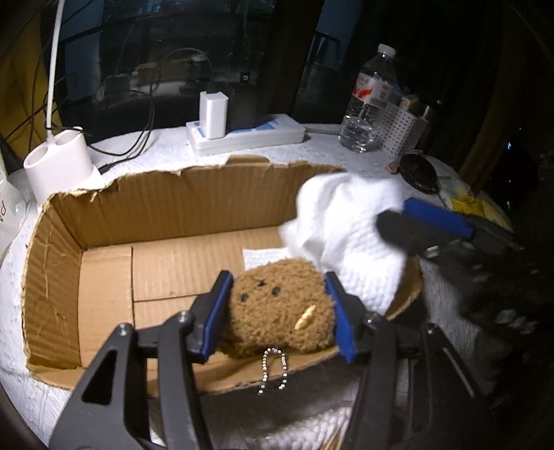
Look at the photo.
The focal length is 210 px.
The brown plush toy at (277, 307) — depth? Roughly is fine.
~9 centimeters.
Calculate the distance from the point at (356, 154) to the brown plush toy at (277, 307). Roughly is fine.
~36 centimeters.
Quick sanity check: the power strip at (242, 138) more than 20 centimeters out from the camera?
Yes.
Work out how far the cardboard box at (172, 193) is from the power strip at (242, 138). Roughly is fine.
~18 centimeters.
